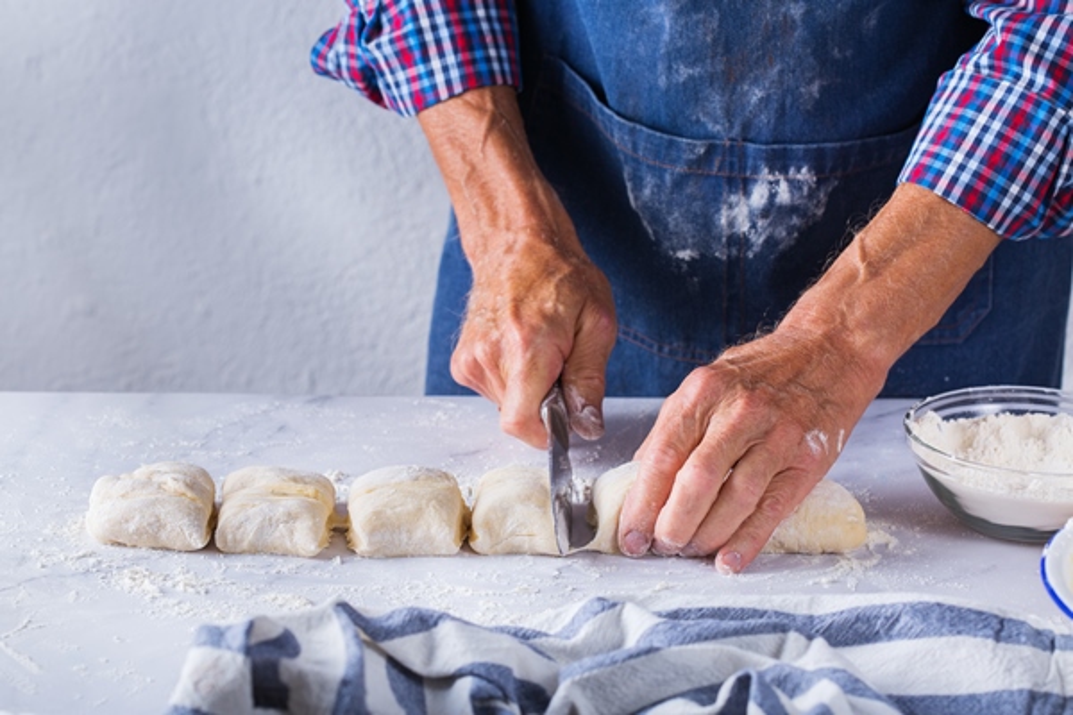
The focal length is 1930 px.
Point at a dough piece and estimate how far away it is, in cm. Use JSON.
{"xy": [789, 537], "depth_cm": 120.3}
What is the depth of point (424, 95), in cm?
148.8
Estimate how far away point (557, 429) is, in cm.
127.0
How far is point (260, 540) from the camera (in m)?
1.20
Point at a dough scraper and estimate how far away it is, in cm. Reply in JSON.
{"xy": [558, 465], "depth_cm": 123.3}
